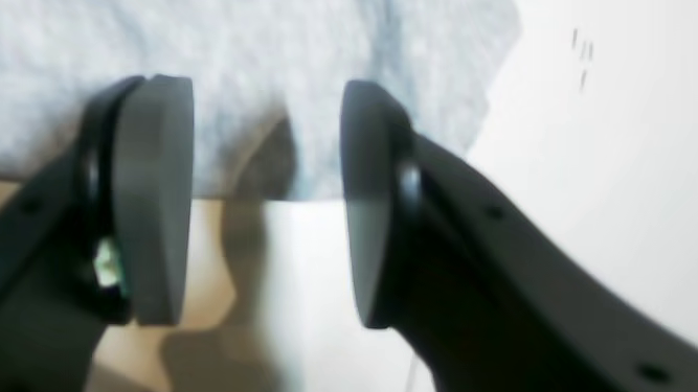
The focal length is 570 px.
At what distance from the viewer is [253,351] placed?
0.15 m

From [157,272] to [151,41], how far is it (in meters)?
0.07

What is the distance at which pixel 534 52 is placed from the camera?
17.2cm

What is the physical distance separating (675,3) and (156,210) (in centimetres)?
18.0

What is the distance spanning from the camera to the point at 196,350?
14.4cm

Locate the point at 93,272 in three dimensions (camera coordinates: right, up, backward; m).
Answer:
(-0.040, -0.012, -0.085)

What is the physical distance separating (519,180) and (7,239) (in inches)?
5.67

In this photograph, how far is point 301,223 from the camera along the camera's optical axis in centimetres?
15.0

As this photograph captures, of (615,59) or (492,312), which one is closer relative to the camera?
(492,312)

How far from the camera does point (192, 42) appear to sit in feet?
0.43

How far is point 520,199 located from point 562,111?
1.13 inches

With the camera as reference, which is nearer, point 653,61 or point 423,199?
point 423,199

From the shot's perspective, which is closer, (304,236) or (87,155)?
(87,155)

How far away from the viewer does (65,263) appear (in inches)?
3.01

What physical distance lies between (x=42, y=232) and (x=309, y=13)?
0.292 feet

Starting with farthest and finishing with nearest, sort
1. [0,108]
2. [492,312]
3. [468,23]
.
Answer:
[468,23]
[0,108]
[492,312]

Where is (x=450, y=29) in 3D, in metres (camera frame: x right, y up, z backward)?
(0.026, 0.044, -0.157)

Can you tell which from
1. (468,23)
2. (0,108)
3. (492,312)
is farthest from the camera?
(468,23)

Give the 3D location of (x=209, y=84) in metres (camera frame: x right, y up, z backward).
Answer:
(-0.033, 0.027, -0.133)

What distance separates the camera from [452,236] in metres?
0.08

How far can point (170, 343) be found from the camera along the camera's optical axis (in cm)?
14.0

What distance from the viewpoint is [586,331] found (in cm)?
6.3
